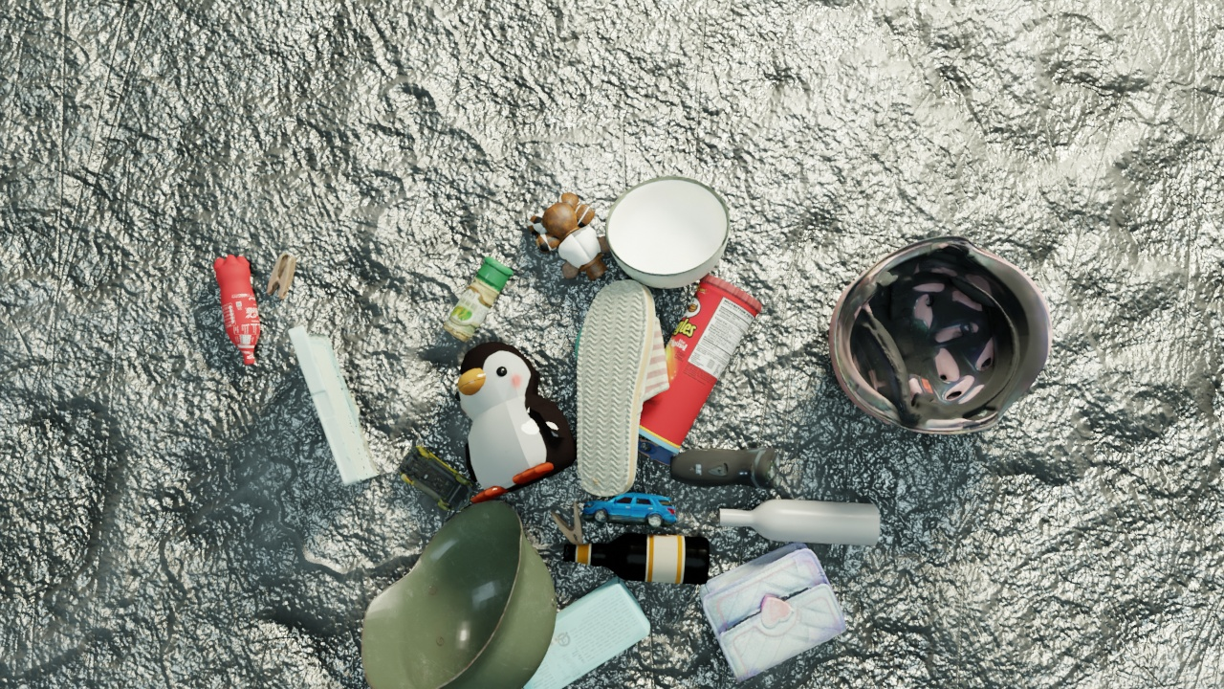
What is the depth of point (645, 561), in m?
1.077
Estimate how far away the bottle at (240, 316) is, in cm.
113.3
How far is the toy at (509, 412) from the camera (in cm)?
109.8
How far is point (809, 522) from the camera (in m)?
1.084
